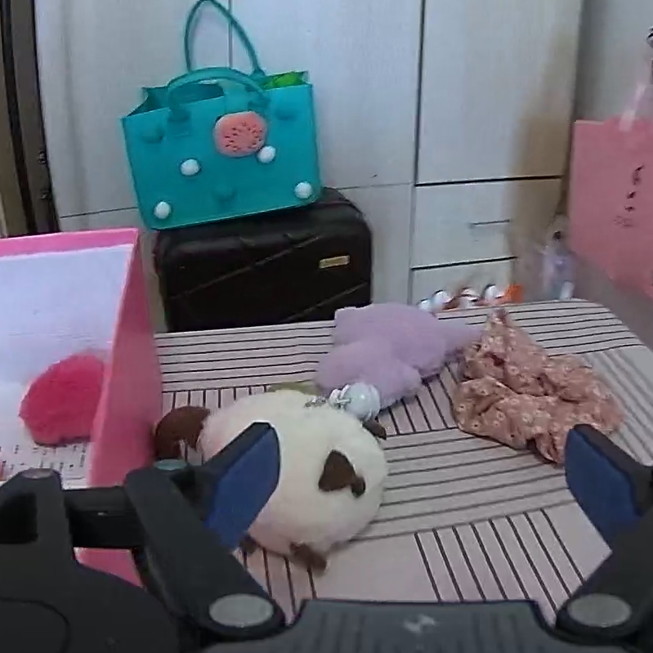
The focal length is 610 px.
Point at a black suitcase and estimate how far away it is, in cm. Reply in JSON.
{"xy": [266, 263], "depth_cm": 94.9}
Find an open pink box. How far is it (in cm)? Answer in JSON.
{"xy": [119, 361], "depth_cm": 23.5}
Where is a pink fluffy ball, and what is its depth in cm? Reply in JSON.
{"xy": [62, 398], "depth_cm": 30.9}
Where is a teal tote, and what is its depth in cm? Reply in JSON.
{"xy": [221, 149], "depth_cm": 87.0}
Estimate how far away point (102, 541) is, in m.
0.08
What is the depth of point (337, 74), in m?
1.07
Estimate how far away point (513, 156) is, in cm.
126.8
